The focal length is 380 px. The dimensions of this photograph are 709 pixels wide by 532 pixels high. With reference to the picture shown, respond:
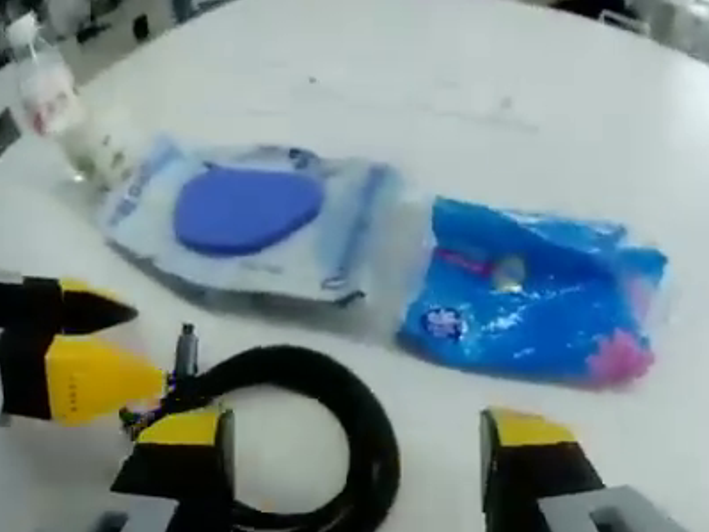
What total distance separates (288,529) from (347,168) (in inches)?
7.85

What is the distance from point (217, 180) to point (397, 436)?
0.200 meters

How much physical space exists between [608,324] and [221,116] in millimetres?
354

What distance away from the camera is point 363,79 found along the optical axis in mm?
353

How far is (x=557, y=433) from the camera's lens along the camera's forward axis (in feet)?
0.251

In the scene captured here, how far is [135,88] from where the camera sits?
17.11 inches

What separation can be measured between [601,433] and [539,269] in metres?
0.086

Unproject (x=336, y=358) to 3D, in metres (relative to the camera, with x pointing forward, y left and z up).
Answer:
(0.172, 0.008, -0.043)

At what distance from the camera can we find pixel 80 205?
0.880 feet

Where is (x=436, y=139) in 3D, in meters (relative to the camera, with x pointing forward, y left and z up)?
(0.274, -0.063, 0.097)

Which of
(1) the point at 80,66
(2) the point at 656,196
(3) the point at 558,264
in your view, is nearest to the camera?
(3) the point at 558,264

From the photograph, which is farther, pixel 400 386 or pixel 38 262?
pixel 38 262

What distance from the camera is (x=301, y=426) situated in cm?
15.3

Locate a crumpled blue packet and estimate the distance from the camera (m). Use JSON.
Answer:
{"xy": [533, 292], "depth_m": 0.167}

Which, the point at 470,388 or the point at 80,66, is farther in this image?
the point at 80,66

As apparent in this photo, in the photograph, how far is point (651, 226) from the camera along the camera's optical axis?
20.4cm

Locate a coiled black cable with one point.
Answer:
[294,452]

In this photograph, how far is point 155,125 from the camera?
0.341 m

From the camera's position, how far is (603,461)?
0.124 metres
